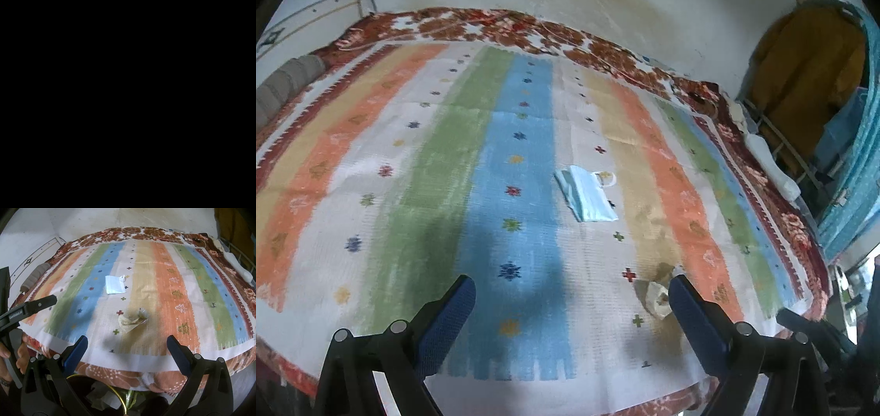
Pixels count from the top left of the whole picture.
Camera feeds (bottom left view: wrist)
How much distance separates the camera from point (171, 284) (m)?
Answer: ~0.341 metres
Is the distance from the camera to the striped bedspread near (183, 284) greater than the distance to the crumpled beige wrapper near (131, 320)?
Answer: yep
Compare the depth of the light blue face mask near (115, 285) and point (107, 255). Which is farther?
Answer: point (107, 255)
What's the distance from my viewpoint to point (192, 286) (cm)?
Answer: ~32.4 centimetres
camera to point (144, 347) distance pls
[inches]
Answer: ~8.5 inches
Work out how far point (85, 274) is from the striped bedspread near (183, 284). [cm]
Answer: ~45.8 centimetres
